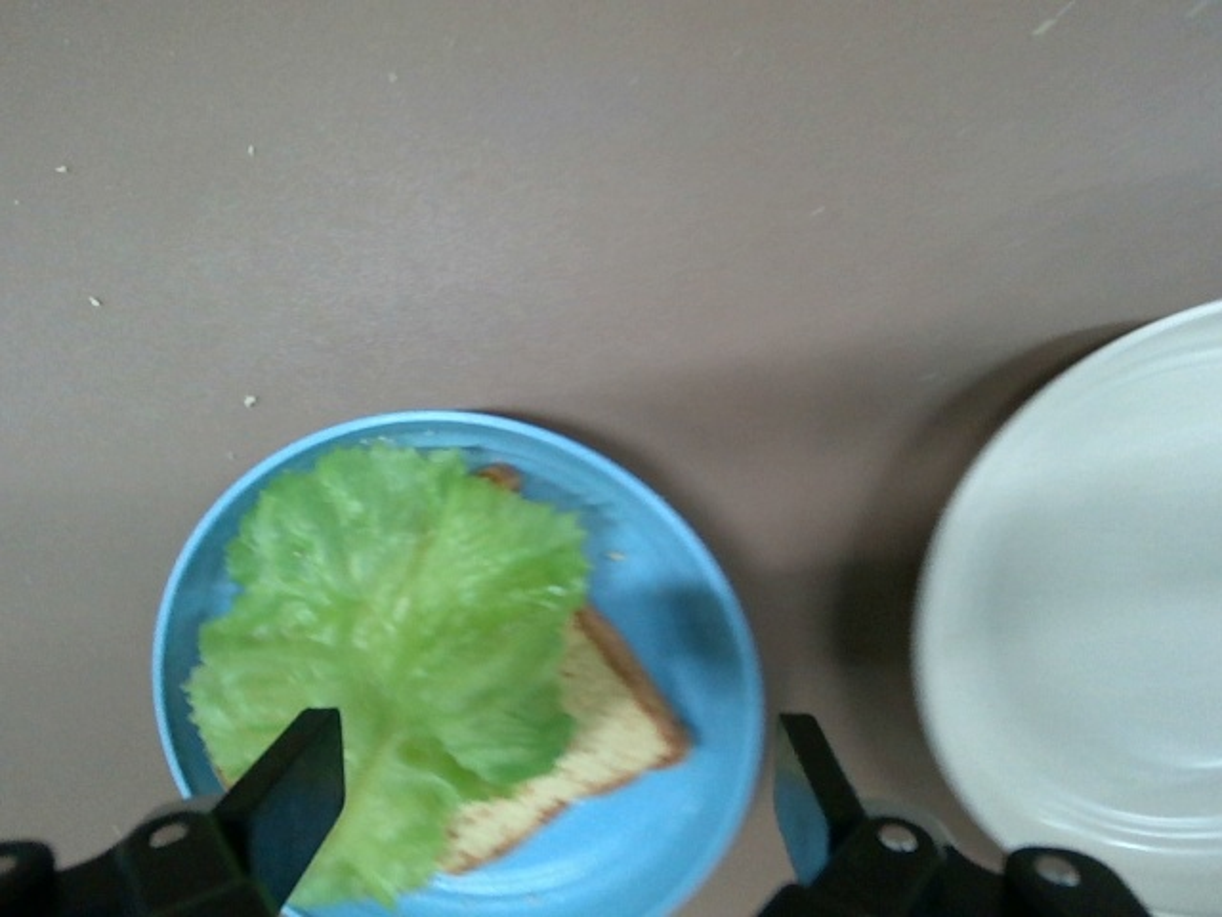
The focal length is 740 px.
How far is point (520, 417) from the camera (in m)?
0.249
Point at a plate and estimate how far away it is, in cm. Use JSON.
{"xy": [631, 851], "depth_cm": 25.9}
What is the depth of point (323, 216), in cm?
24.0
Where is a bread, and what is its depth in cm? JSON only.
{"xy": [631, 734], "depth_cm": 24.4}
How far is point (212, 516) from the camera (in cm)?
23.7
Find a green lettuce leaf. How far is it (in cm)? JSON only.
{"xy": [409, 597], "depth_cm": 22.5}
